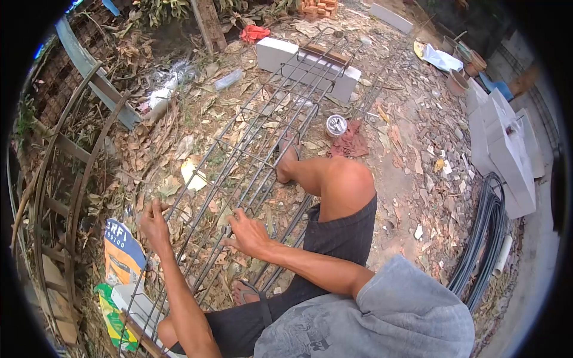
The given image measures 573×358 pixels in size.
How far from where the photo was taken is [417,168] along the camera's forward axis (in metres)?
0.82

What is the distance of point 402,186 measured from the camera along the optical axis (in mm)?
805

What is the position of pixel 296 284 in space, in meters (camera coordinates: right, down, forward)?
(0.032, 0.270, 0.472)

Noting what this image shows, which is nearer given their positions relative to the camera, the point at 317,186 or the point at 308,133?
the point at 317,186

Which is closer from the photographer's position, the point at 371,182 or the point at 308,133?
the point at 371,182

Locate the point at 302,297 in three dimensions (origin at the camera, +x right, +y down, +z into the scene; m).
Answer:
(0.048, 0.294, 0.435)

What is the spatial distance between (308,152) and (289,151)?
130 millimetres

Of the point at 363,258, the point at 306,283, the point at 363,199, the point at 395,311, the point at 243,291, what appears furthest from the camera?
the point at 243,291

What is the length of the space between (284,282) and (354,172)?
0.57 meters

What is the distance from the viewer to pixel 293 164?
2.122ft

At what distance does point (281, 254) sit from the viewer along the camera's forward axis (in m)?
0.42

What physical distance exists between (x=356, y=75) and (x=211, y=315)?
1130 millimetres

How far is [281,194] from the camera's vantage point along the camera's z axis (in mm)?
798

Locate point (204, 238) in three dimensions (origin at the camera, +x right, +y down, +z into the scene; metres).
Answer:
(-0.355, 0.218, 0.735)

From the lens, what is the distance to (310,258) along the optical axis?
401 mm

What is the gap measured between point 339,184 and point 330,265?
0.587 ft

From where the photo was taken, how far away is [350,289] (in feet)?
1.11

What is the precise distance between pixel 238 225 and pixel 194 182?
0.47m

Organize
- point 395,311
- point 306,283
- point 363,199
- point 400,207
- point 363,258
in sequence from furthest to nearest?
point 400,207, point 306,283, point 363,258, point 363,199, point 395,311

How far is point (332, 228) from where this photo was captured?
0.37 meters

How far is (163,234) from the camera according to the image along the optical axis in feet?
1.13

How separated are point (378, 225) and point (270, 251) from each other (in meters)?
0.57

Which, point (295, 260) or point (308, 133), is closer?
point (295, 260)
